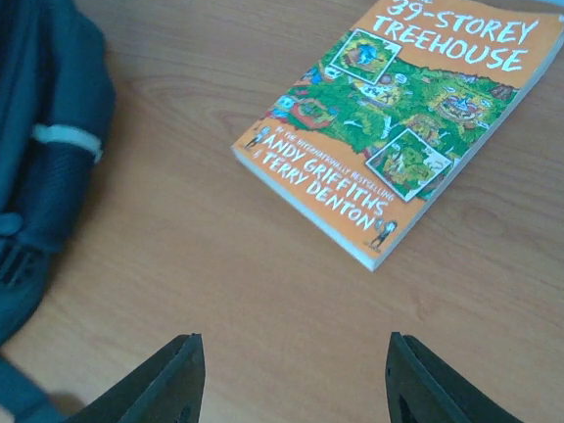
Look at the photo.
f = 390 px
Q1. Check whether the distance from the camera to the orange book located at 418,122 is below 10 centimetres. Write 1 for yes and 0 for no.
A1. 0

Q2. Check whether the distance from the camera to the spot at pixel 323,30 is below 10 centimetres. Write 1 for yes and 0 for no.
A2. 0

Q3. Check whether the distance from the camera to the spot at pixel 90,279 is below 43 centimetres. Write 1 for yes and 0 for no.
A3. 1

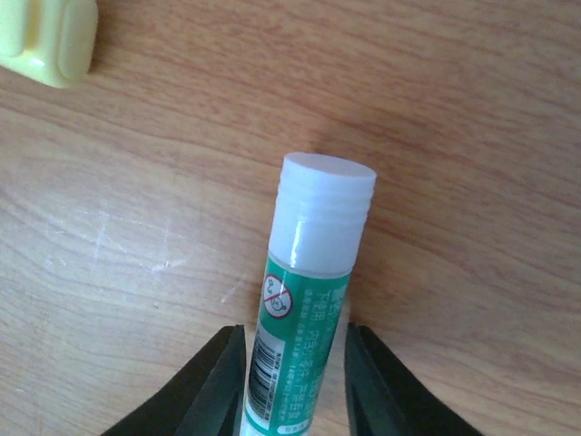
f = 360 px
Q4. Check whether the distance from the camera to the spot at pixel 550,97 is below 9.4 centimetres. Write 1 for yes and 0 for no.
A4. 1

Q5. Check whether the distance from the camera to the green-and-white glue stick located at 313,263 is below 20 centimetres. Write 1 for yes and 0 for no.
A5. 1

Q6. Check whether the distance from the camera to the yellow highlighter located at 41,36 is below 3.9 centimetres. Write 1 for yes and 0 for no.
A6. 0

